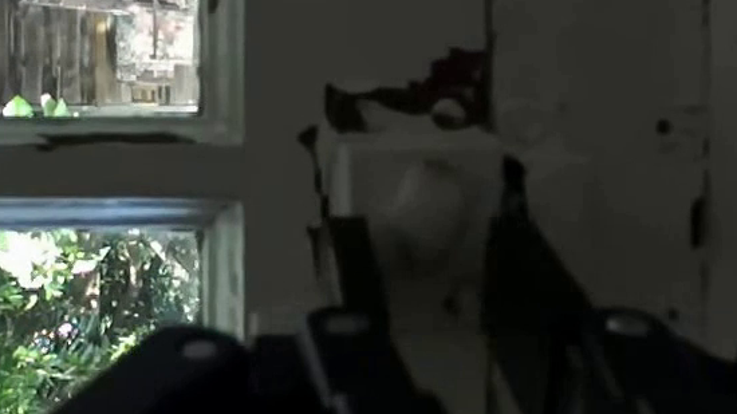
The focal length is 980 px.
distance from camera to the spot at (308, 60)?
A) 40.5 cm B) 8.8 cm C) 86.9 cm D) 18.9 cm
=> D
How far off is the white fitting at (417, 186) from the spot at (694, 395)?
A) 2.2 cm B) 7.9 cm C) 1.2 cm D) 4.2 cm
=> B
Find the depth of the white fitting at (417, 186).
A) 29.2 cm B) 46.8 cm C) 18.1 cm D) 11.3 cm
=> C
